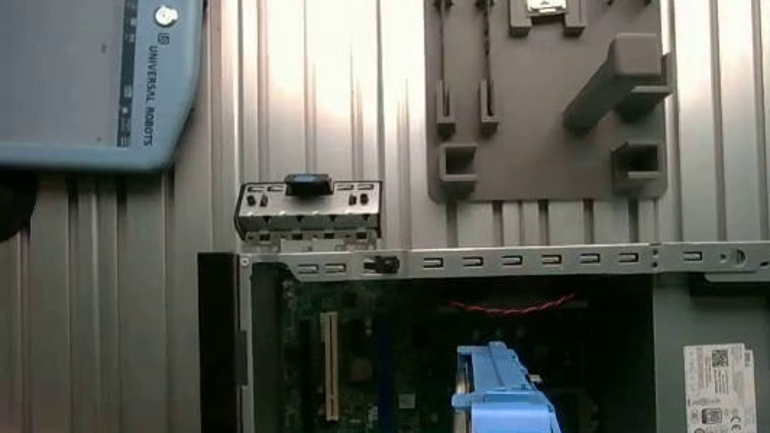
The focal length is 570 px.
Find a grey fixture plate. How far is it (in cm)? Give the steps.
Position in the image: (546, 61)
Edge pixels: (426, 76), (673, 68)
Apparent size = sqrt((673 - 426)**2 + (76 - 68)**2) = 247 px
Actual size ~ 20.4 cm
Distance from the camera = focal length * actual size / apparent size = 570 * 20.4 / 247 = 47.1 cm
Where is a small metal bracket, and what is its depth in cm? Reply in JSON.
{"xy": [307, 206], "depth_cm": 35.5}
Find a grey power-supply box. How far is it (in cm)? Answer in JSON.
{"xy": [720, 396], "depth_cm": 33.8}
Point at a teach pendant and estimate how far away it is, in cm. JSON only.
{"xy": [83, 34], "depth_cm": 45.3}
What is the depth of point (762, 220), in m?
0.507
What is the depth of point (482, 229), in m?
0.494
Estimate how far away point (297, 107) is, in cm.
49.0
